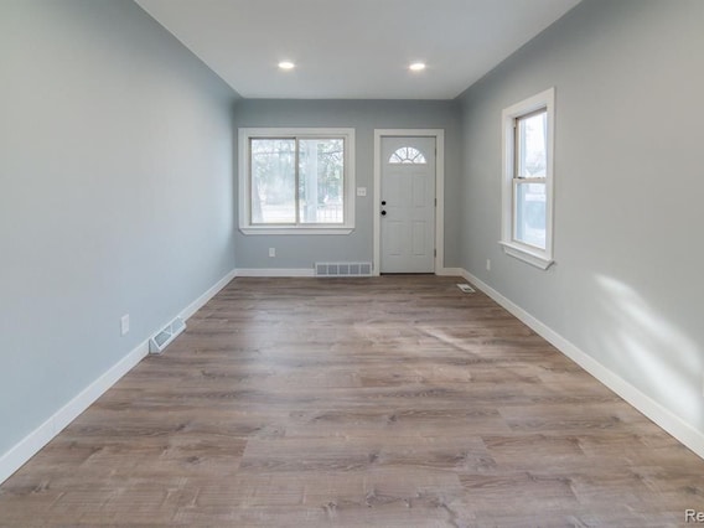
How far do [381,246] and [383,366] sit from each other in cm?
378

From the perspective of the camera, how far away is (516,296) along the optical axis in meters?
4.74

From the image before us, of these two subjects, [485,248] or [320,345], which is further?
[485,248]

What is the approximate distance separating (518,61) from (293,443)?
380 centimetres

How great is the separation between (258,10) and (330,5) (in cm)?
50

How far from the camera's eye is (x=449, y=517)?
185 centimetres

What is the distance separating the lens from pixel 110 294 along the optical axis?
3.14 m

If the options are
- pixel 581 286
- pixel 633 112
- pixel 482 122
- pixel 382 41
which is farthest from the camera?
pixel 482 122

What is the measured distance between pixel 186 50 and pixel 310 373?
2970 millimetres

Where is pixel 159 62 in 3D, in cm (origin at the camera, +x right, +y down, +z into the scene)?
(-147, -153, 390)

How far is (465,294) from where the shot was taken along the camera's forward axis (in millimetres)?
5799

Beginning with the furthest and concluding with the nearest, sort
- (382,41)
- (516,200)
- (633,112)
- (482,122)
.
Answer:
(482,122) > (516,200) > (382,41) > (633,112)

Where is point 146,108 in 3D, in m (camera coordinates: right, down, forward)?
(-1.49, -1.13, 3.72)

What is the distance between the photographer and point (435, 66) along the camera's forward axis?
4.94 m

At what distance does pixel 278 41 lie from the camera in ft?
13.6

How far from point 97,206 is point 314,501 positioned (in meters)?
2.08

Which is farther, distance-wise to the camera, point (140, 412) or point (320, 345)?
point (320, 345)

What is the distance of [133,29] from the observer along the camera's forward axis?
3.41m

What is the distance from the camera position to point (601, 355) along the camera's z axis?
3138 mm

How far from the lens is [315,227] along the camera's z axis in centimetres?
703

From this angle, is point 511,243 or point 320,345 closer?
point 320,345

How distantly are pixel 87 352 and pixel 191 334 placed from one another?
141 cm

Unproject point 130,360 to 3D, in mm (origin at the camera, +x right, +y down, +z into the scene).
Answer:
(-1471, 639, 3415)
